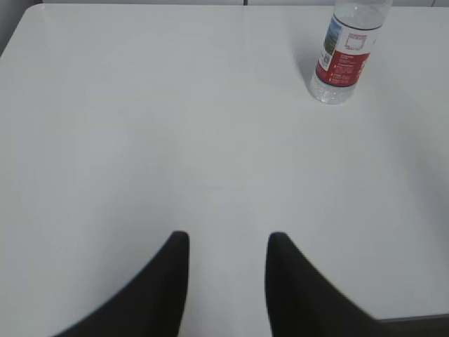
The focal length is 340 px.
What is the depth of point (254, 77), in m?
0.525
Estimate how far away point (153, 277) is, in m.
0.086
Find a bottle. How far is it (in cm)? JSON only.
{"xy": [358, 20], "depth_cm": 39.8}
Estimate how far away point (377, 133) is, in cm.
45.8
